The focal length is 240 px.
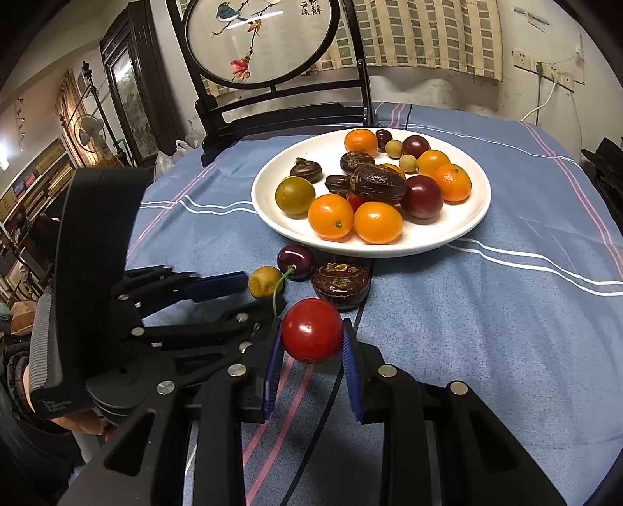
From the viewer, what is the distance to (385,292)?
170mm

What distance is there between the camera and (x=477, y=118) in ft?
1.26

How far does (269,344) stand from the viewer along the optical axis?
9.5 centimetres

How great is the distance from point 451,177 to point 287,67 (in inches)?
13.59

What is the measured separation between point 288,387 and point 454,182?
0.23m

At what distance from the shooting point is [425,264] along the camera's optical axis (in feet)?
0.58

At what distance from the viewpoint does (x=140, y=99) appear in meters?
0.94

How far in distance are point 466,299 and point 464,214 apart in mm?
88

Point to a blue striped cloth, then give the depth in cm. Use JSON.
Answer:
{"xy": [487, 330], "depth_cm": 12.9}

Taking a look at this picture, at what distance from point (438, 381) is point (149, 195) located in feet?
1.81

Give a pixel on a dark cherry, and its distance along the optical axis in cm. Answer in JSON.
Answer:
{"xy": [296, 259], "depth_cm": 18.1}

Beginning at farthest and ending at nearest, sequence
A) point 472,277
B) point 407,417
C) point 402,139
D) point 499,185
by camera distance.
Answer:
1. point 402,139
2. point 499,185
3. point 472,277
4. point 407,417

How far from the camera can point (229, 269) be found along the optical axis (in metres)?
0.22

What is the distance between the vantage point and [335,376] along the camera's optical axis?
0.454ft

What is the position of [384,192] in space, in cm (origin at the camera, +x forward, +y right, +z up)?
(17.0, 5.4, 5.4)

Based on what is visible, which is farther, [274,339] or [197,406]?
[274,339]

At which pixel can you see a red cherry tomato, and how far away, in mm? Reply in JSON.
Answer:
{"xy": [311, 336], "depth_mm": 107}

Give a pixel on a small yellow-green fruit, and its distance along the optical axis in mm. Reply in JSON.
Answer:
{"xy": [264, 281], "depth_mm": 177}

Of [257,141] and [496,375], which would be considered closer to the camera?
[496,375]

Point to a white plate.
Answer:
[269, 194]

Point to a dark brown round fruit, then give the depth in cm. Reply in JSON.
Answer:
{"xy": [342, 285], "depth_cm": 15.6}

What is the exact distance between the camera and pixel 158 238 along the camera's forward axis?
0.921 ft

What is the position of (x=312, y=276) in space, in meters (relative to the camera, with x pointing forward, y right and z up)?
(0.175, 0.000, -0.009)
